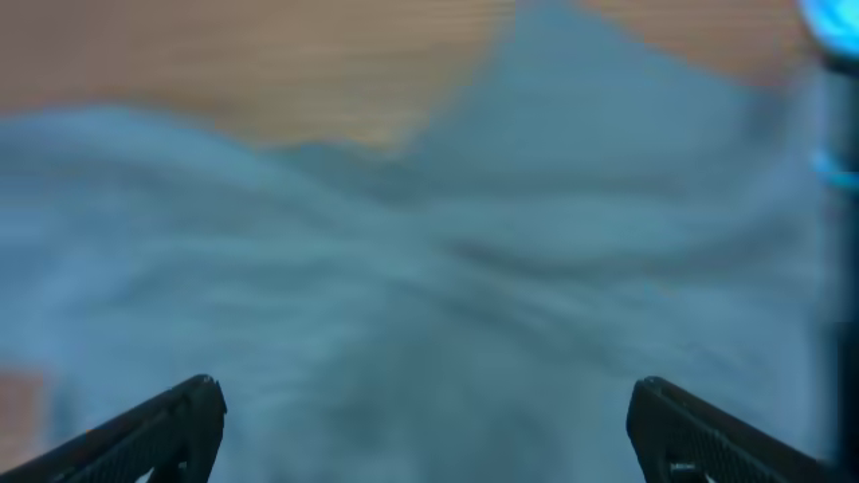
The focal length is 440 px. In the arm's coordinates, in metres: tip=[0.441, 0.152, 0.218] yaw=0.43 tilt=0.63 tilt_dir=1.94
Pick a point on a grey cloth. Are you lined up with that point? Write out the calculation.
Grey cloth: pixel (427, 303)
Going straight down, the gripper lands at: (414, 351)
Error right in the image ≈ 0.009 m
Error up in the image ≈ 0.034 m
Image right, in the arm's axes = (cos(yaw), sin(yaw)) = (cos(0.43), sin(0.43)) = (0.909, 0.417)
Image up, in the arm's axes = (-sin(yaw), cos(yaw)) = (-0.417, 0.909)
Move = error right · image right + error up · image up = 0.009 · (0.909, 0.417) + 0.034 · (-0.417, 0.909) = (-0.006, 0.035) m
Goal = tip + move = (0.441, 0.152) + (-0.006, 0.035) = (0.435, 0.187) m
Distance to move = √((-0.006)² + 0.035²) = 0.036 m
Lined up (within 0.02 m)? 0.036 ≥ 0.02, so no
